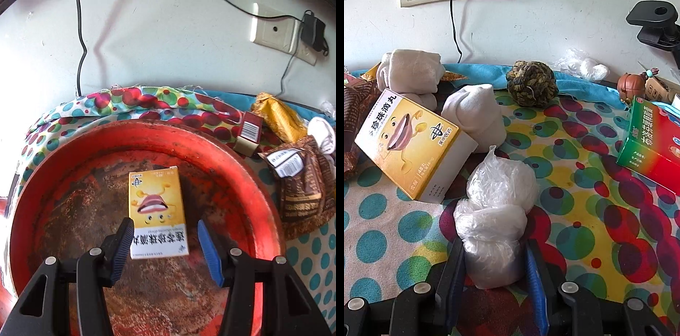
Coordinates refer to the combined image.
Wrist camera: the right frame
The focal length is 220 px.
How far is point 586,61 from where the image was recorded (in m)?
0.287

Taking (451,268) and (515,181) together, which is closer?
(451,268)

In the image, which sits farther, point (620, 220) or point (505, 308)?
point (620, 220)

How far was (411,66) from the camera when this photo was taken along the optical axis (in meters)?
0.179

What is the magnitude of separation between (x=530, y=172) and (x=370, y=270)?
11.7cm

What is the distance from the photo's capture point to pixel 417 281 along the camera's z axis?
10.7cm

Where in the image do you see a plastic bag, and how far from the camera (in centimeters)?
(496, 212), 11.1 centimeters

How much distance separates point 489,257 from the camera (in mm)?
102

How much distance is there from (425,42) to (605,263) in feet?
1.309

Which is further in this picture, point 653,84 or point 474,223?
point 653,84

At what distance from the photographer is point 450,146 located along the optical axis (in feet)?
0.406

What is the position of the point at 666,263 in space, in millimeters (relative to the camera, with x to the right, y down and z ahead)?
(111, 63, 119)

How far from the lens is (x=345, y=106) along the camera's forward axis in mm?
160

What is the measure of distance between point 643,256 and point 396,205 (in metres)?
0.177

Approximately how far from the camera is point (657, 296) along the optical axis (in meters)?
0.103

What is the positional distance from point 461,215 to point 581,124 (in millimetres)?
164

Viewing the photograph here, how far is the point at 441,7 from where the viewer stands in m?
0.276

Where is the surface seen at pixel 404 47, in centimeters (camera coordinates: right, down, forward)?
(-18.7, -22.2, 32.5)
